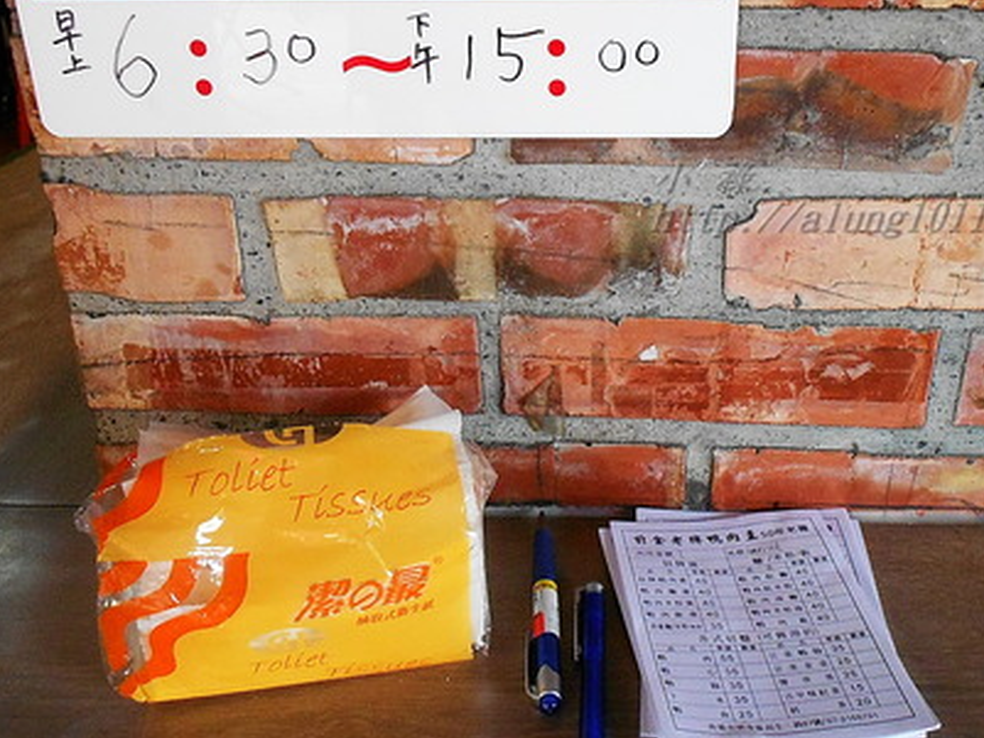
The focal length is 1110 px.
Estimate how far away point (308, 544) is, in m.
0.45
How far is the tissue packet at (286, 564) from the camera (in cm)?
48.7
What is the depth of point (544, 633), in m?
0.50
